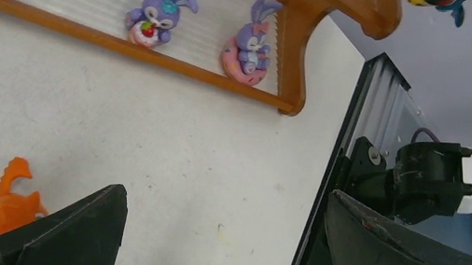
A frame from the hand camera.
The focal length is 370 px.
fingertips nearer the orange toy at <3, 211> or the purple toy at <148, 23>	orange toy
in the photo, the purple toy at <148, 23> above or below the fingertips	above
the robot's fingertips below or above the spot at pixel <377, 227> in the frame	above
